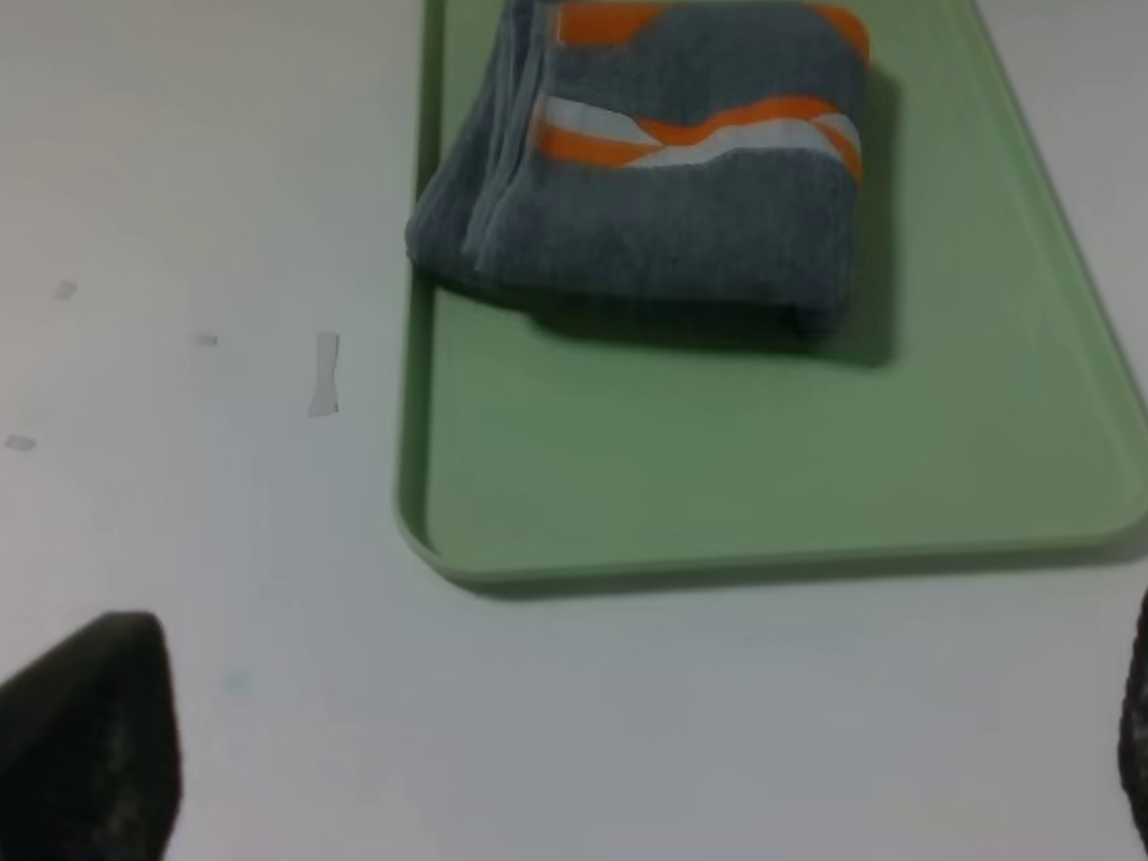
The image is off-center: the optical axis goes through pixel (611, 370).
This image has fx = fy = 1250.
How is the small white scrap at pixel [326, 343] positioned relative to the camera? Give its x, y, z in centimetres, where the axes are x right, y down, z forward.
Answer:
(-11.1, -1.1, 48.5)
